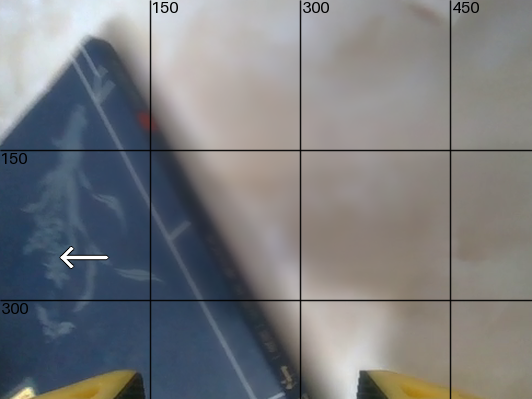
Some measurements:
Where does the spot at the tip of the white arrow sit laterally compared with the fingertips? Left 59 mm.
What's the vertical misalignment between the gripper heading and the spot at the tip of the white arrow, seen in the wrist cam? Up 5 mm.
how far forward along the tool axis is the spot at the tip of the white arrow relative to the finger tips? 50 mm.
